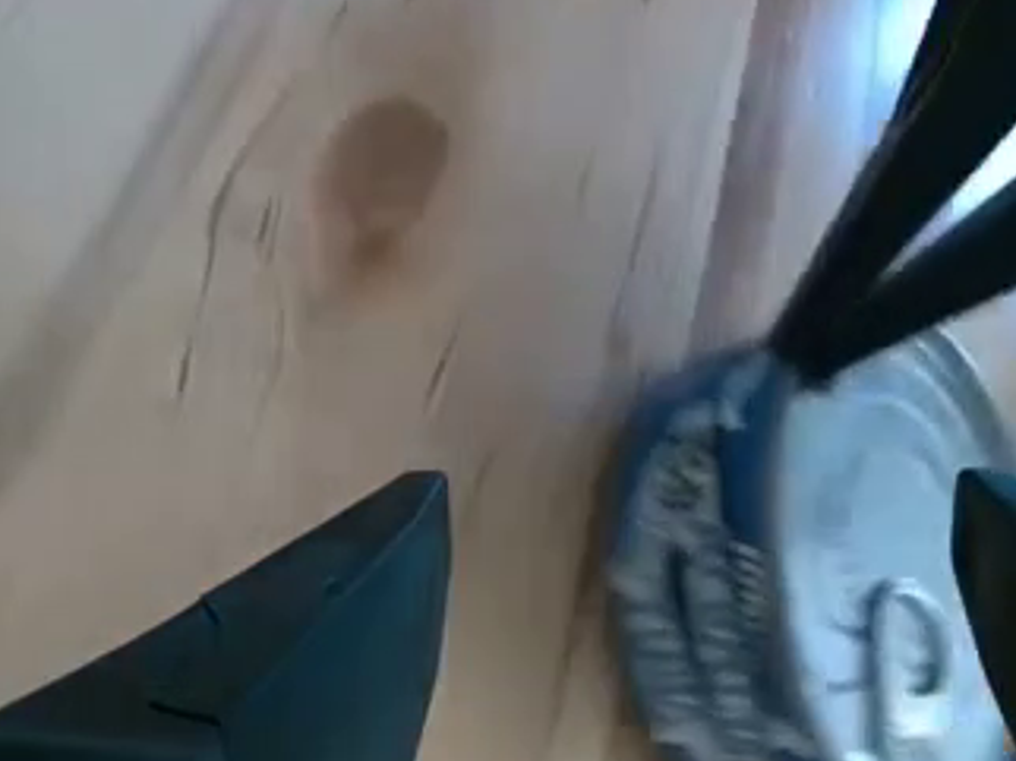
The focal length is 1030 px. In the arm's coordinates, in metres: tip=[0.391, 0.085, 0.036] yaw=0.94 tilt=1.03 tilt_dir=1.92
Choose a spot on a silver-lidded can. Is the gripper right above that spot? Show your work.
Silver-lidded can: pixel (799, 652)
Going straight down, the gripper lands at: (458, 580)
Gap right in the picture ≈ 0.035 m
Gap up in the picture ≈ -0.009 m
Picture right, in the arm's axes = (cos(yaw), sin(yaw)) = (cos(0.94), sin(0.94)) = (0.590, 0.808)
Picture up, in the arm's axes = (-sin(yaw), cos(yaw)) = (-0.808, 0.590)
Move = gap right × picture right + gap up × picture up = 0.035 × (0.590, 0.808) + (-0.009) × (-0.808, 0.590) = (0.028, 0.023) m
New position = tip + move = (0.391, 0.085) + (0.028, 0.023) = (0.419, 0.108) m
Distance to move = √(0.028² + 0.023²) = 0.036 m
Lined up (within 0.02 m)? 0.036 ≥ 0.02, so no
